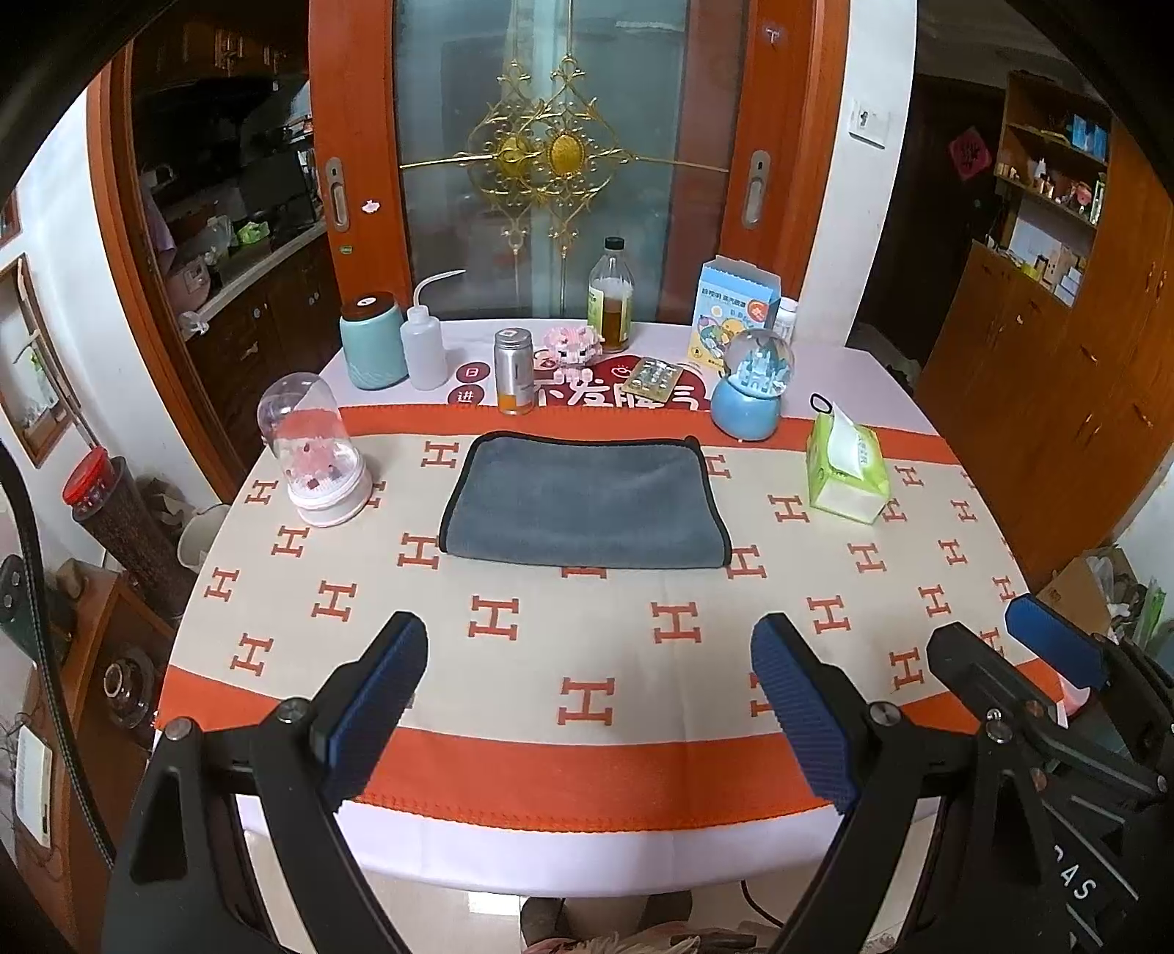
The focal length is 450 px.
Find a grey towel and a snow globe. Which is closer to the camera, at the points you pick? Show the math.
Grey towel: at (584, 503), depth ≈ 50.0 cm
Snow globe: at (753, 386), depth ≈ 56.0 cm
Depths: 50.0 < 56.0
Closer: grey towel
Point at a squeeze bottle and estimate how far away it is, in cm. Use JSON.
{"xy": [424, 346], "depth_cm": 60.9}
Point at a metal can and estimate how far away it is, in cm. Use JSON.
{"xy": [514, 371], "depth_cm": 57.2}
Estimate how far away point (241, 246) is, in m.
1.16
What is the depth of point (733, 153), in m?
0.61
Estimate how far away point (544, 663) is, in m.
0.38
